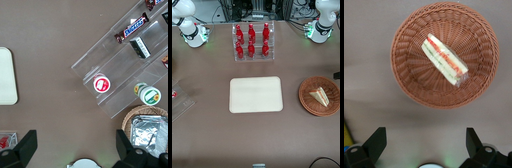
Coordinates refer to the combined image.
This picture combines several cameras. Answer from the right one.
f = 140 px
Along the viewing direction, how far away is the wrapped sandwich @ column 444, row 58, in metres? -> About 0.322 metres
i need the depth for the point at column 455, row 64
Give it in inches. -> About 12.0 inches
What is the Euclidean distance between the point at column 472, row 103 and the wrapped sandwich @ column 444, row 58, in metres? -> About 0.232 metres
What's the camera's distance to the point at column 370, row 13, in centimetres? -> About 38.4 centimetres
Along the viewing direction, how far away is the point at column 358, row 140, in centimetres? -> About 58.4 centimetres
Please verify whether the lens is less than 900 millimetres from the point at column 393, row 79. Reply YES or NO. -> YES
